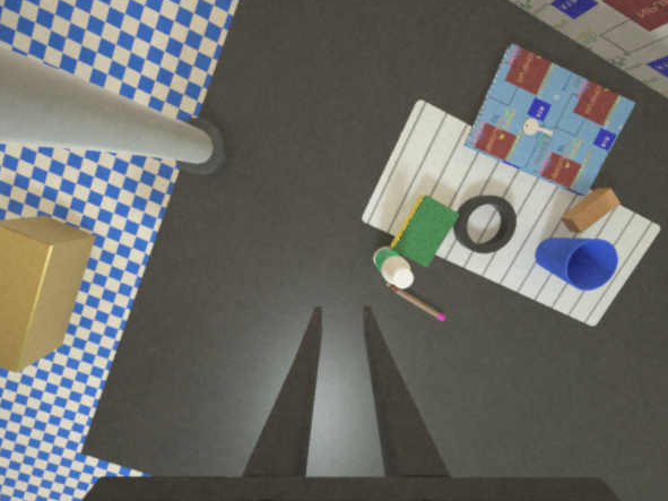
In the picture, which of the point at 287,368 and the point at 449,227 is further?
the point at 287,368

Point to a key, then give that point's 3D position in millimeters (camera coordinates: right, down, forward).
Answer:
(534, 128), at (347, -212, 501)

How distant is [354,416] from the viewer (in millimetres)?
634

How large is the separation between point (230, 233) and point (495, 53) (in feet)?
1.832

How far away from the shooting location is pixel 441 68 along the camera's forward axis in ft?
1.608

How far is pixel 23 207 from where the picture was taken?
1169 mm

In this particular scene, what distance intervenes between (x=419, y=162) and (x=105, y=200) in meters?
1.267

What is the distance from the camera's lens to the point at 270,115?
1.627ft

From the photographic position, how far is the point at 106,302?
126.8 cm

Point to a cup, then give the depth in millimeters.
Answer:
(582, 264), 533 millimeters

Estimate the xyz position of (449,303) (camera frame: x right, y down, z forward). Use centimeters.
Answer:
(23.2, 10.7, 58.5)

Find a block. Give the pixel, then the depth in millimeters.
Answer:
(590, 210), 524 millimeters

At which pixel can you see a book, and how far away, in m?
[556, 110], 0.499 m

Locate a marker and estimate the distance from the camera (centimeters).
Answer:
[417,302], 56.8 centimeters

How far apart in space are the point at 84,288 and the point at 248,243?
117.4cm

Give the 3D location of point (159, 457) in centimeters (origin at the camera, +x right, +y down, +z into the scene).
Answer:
(-38.2, 45.3, 63.7)

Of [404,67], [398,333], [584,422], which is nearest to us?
[404,67]

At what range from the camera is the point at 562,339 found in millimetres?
613

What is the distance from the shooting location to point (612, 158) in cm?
53.5

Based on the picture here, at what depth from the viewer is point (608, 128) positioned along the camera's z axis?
50.9cm

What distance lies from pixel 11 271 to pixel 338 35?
133.5cm

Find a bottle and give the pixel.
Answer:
[393, 267]

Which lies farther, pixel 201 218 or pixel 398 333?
pixel 398 333
